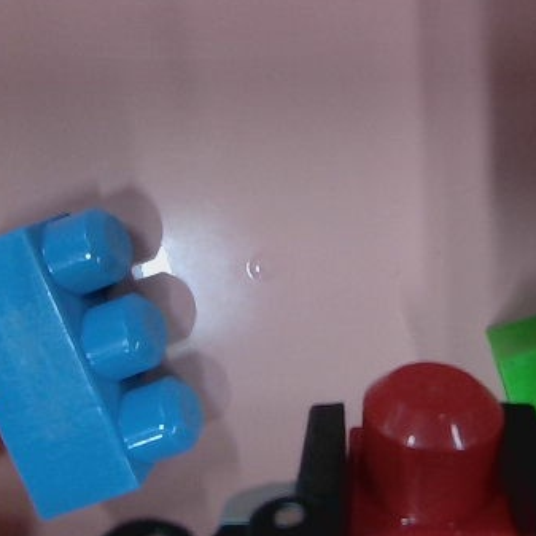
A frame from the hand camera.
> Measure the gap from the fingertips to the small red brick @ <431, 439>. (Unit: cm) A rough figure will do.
4 centimeters in a straight line.
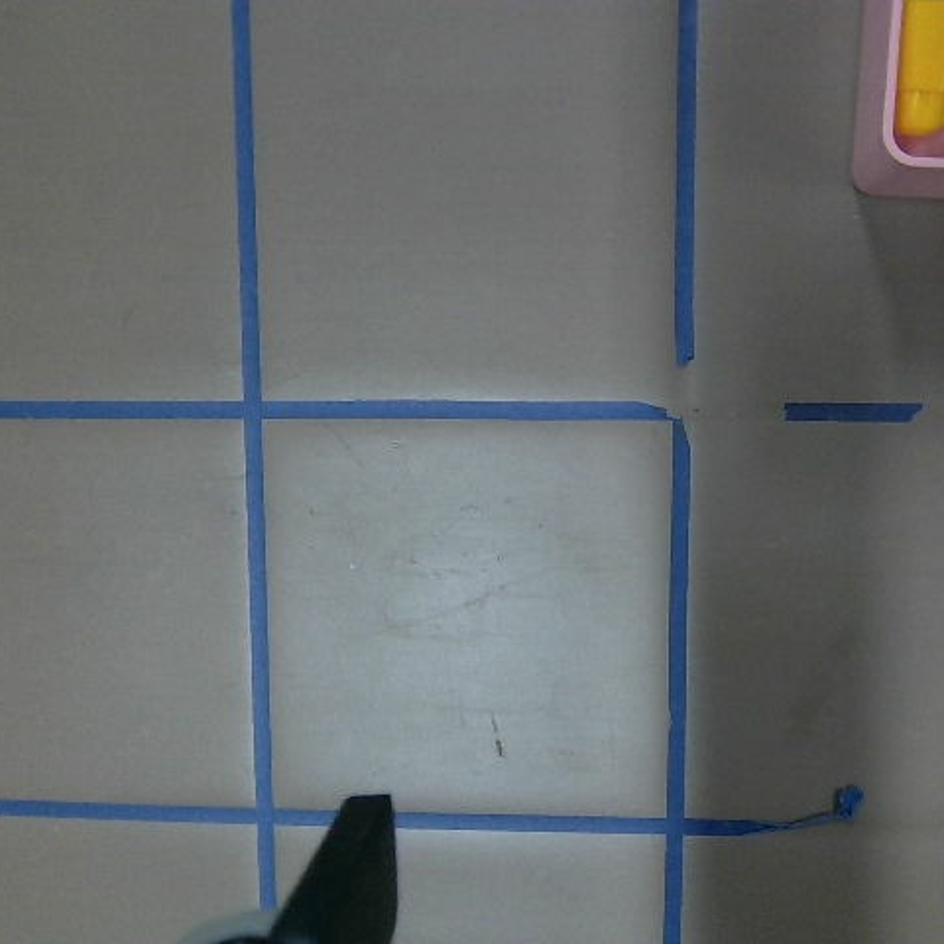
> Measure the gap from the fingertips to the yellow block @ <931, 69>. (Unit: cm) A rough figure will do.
38 centimeters in a straight line.
